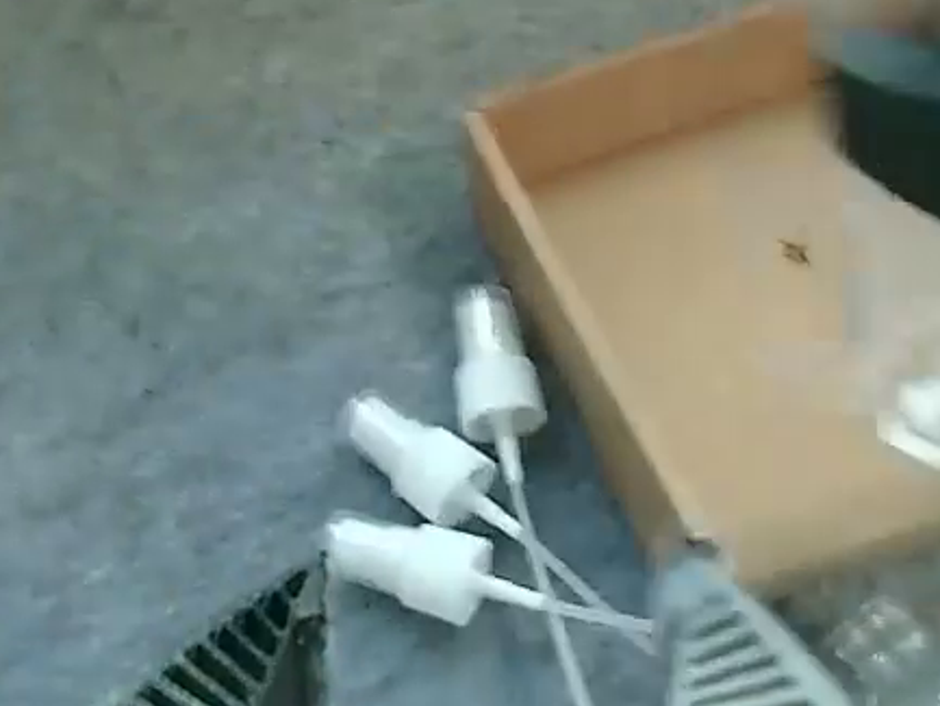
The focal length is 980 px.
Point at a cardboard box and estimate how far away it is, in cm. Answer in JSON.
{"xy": [656, 211], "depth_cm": 30.5}
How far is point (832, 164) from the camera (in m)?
0.305
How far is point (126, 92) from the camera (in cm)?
35.3
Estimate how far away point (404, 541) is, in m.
0.250
